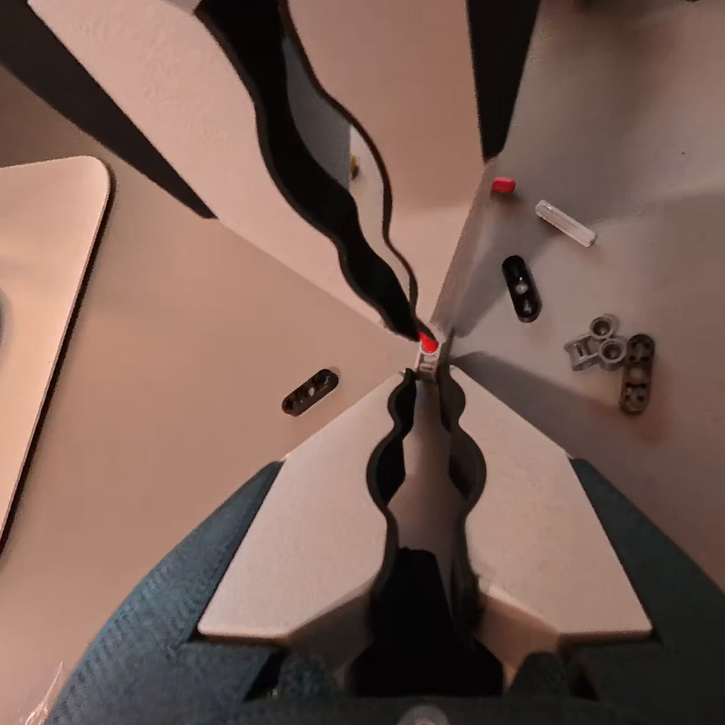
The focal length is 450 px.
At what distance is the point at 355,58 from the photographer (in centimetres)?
7.7

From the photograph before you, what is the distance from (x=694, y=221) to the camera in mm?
132

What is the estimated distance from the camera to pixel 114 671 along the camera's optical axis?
0.059 m

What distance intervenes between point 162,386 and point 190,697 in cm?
16.9

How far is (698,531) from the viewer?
0.104 m

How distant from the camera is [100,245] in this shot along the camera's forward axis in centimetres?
26.0

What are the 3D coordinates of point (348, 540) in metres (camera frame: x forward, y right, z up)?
(0.074, -0.002, -0.031)

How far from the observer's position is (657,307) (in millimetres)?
129

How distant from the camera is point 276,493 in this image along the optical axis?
8.7cm

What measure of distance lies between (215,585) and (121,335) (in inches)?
7.40

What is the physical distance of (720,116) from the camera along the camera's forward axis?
140 mm

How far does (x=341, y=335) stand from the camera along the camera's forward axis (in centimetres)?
17.7

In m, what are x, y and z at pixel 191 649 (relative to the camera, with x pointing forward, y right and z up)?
(0.060, -0.023, -0.040)

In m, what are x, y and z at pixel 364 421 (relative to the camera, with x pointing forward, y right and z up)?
(0.107, 0.001, -0.015)
